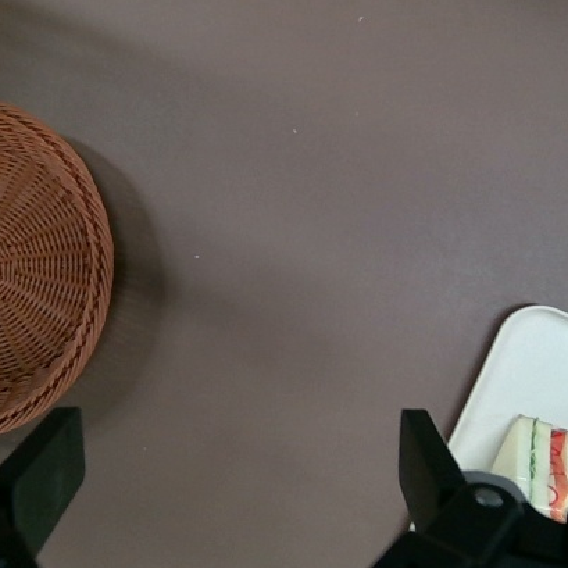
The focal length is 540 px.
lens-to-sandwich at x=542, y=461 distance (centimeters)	41.5
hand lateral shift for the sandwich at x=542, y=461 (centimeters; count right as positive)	21.2
